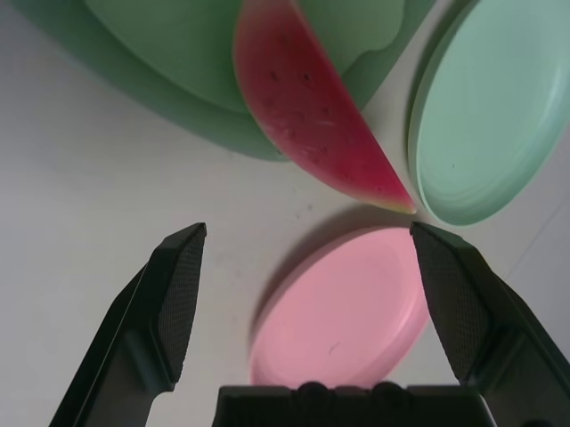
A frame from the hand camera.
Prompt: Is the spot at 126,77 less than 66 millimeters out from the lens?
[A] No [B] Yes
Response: A

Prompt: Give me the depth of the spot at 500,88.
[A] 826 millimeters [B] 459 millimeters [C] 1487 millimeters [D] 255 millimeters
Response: D

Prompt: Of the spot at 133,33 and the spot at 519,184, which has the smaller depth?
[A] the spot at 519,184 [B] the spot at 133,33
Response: B

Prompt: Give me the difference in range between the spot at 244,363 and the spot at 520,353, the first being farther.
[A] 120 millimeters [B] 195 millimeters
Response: B

